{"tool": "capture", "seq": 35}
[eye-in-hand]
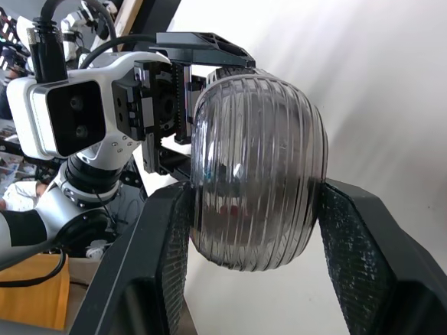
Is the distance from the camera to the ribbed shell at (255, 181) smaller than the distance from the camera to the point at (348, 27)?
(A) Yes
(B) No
(A) Yes
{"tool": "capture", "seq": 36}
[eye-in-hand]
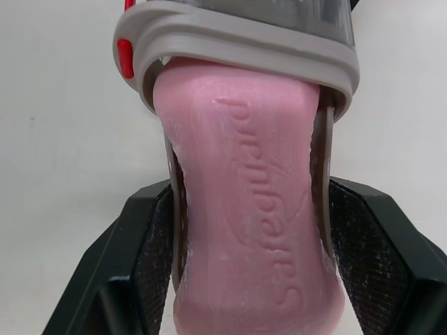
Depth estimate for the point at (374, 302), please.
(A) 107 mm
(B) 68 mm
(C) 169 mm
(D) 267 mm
(B) 68 mm
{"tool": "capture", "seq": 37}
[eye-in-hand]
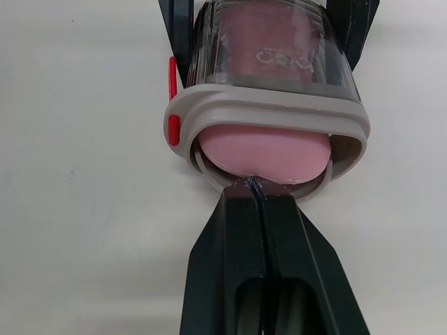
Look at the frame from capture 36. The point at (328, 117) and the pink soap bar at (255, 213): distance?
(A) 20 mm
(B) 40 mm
(B) 40 mm
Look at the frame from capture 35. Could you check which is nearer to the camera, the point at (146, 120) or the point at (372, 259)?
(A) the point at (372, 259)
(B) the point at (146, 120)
(A) the point at (372, 259)
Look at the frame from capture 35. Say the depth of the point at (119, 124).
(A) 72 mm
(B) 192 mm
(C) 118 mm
(B) 192 mm
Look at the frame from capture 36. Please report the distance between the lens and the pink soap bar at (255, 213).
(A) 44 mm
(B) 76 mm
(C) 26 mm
(B) 76 mm
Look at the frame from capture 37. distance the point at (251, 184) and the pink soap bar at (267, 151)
20 mm
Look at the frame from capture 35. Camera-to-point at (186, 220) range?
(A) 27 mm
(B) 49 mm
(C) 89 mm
(C) 89 mm
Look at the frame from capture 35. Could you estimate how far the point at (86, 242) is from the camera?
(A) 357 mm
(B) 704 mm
(A) 357 mm
